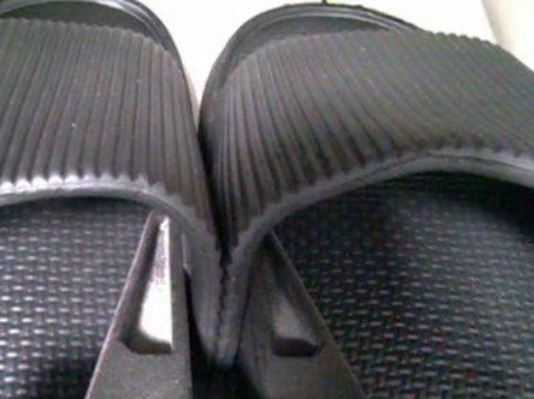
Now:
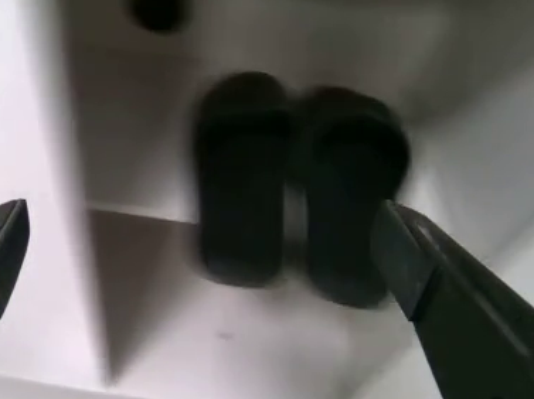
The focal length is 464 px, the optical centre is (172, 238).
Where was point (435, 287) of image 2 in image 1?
on the gripper
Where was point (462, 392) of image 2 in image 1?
on the gripper
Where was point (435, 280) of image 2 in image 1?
on the gripper
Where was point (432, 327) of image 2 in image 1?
on the gripper
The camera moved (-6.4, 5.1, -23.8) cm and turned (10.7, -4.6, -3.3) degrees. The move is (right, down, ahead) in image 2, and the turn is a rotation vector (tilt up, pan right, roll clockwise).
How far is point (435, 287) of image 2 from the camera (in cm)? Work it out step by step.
Match in image 1: it moves with the camera, so can't triangulate
Depth by eye ≈ 9.8 cm
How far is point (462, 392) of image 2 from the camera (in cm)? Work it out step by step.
Match in image 1: it moves with the camera, so can't triangulate
Depth by eye ≈ 8.8 cm
